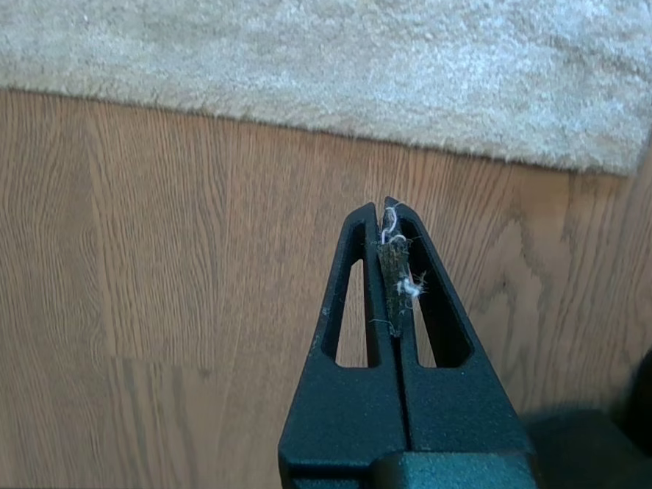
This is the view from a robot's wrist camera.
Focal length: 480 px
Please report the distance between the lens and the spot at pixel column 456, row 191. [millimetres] about 437 millimetres
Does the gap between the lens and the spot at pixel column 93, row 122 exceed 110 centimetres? no
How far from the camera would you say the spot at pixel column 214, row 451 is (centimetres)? about 59.0 centimetres
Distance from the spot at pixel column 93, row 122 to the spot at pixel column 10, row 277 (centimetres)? about 20.6 centimetres
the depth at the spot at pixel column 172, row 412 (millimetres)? about 570 millimetres
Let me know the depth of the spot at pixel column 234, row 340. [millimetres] about 522 millimetres
